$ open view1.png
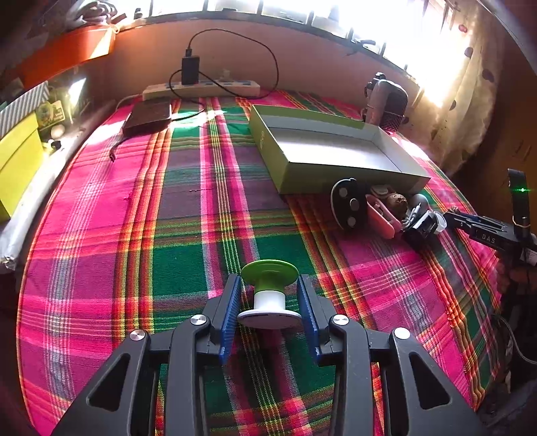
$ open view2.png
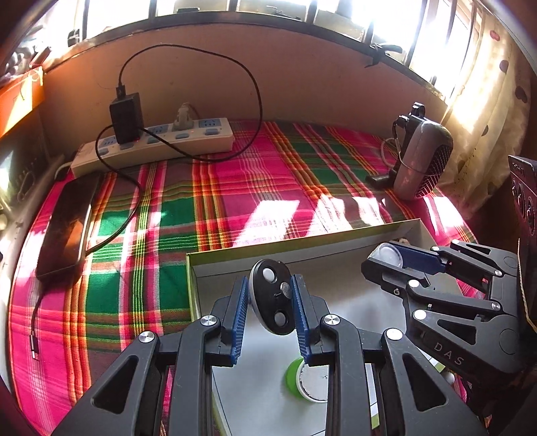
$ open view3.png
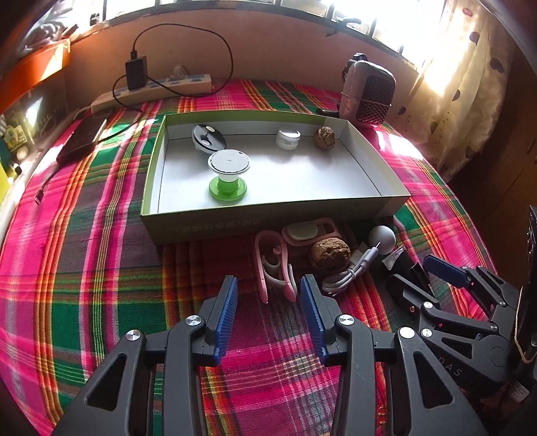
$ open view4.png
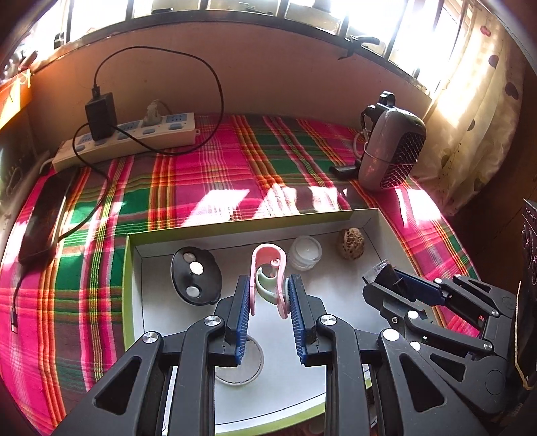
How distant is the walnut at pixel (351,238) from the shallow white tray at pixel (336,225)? around 2.6 centimetres
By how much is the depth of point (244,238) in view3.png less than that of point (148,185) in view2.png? 5.7 centimetres
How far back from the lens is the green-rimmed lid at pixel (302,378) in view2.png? around 9.0 centimetres
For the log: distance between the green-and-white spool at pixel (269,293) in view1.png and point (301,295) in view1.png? around 1.7 centimetres
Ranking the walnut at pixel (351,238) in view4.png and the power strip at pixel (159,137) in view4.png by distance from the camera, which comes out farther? the power strip
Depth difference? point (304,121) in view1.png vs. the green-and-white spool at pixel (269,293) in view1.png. around 17.5 centimetres
